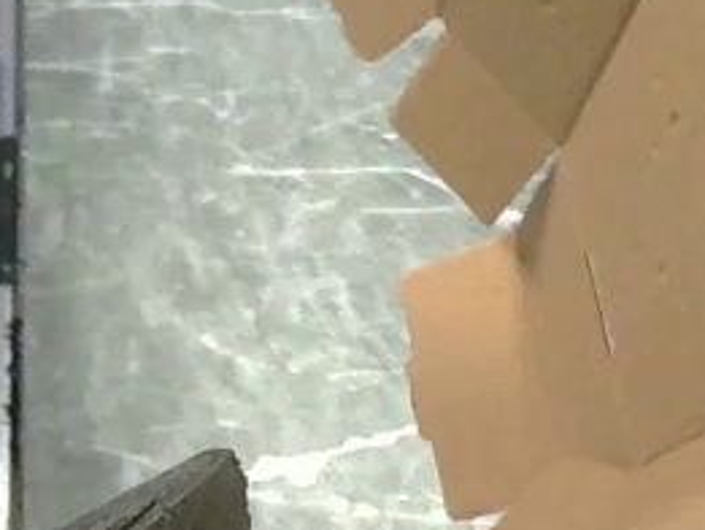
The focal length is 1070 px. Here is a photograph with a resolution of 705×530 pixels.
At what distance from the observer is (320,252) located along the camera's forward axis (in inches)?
23.29

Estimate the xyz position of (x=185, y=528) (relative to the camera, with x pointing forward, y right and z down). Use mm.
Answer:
(132, -20, 32)

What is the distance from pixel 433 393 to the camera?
0.339m

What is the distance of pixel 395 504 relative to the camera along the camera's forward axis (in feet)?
1.615

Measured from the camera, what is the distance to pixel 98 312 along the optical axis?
0.600m

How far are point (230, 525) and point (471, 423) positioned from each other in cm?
18.8

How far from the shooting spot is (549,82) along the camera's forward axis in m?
0.253

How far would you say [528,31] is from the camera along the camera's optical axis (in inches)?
9.87

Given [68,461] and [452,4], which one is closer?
[452,4]

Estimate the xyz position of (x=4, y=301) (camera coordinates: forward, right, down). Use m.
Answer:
(0.616, -0.183, 0.021)

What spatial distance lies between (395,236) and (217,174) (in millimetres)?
118

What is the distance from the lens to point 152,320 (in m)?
0.589

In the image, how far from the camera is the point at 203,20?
72.6 cm

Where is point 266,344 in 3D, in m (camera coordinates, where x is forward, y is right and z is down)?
(0.563, -0.042, 0.041)

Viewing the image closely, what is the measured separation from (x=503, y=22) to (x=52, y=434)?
0.379 meters

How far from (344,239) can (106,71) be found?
21.7cm

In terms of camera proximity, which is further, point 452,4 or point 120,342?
point 120,342

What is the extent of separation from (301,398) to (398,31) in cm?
26.0

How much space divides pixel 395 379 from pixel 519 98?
0.278 metres

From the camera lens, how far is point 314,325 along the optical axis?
563 mm
